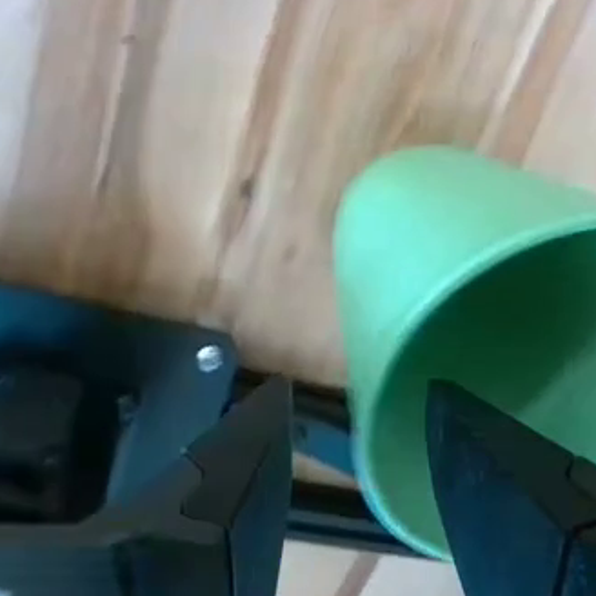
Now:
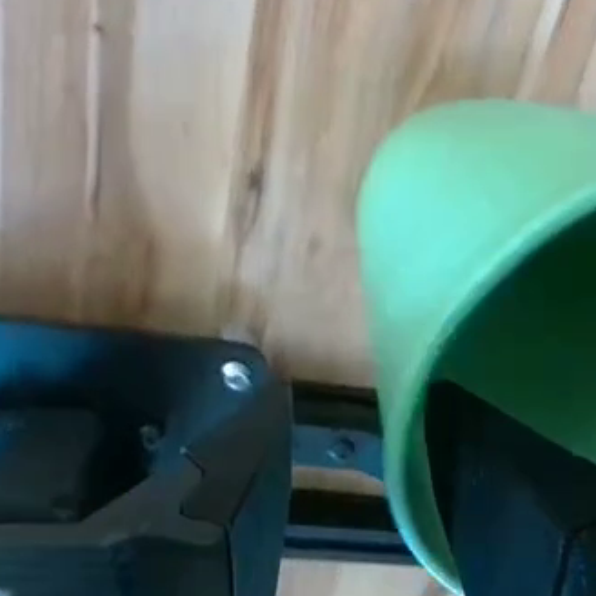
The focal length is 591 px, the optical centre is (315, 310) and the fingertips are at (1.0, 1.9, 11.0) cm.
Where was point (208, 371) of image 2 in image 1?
[185, 353]
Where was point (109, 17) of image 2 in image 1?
[141, 32]
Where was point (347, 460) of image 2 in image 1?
[299, 444]
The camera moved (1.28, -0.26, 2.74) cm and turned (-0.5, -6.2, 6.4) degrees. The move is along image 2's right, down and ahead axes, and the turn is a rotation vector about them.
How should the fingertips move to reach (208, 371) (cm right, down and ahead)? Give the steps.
Same point in image 1: (185, 353)
Lens distortion: small
With the camera's turn undone = (185, 353) rotated by (0.5, 6.2, -6.4) degrees = (256, 358)
Disparity in x = 256 − 208 = 48 px
Pixels from centre = 256 − 315 = -59 px
Depth = (focal length × move right − pixels from centre × move ahead) ÷ disparity = (591 × 1.28 − (-59) × 2.74) ÷ 48 = (756.48 − (-161.66)) ÷ 48 = 918.14 ÷ 48 = 19.1 cm
Right of the camera = (x − centre x) × depth ÷ focal length = (208 − 315) × 19.1 ÷ 591 = -3.5 cm
Down from the camera = (y − centre y) × depth ÷ focal length = (371 − 310) × 19.1 ÷ 591 = 2.0 cm
Offset = (right, down, depth) − fingertips = (-3.5, 2.0, 19.1) − (1.0, 1.9, 11.0) = (-4.5, 0.1, 8.1) cm
Between the fingers? no
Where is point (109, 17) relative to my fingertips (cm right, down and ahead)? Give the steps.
Same point in image 1: (141, 32)
Lens distortion: small
With the camera's turn undone = (141, 32) rotated by (0.5, 6.2, -6.4) degrees = (179, 51)
Disparity in x = 179 − 109 = 70 px
Pixels from centre = 179 − 315 = -136 px
Depth = (focal length × move right − pixels from centre × move ahead) ÷ disparity = (591 × 1.28 − (-136) × 2.74) ÷ 70 = (756.48 − (-372.64)) ÷ 70 = 1129.12 ÷ 70 = 16.1 cm
Right of the camera = (x − centre x) × depth ÷ focal length = (109 − 315) × 16.1 ÷ 591 = -5.6 cm
Down from the camera = (y − centre y) × depth ÷ focal length = (17 − 310) × 16.1 ÷ 591 = -8.0 cm
Offset = (right, down, depth) − fingertips = (-5.6, -8.0, 16.1) − (1.0, 1.9, 11.0) = (-6.6, -9.9, 5.1) cm
Between the fingers? no
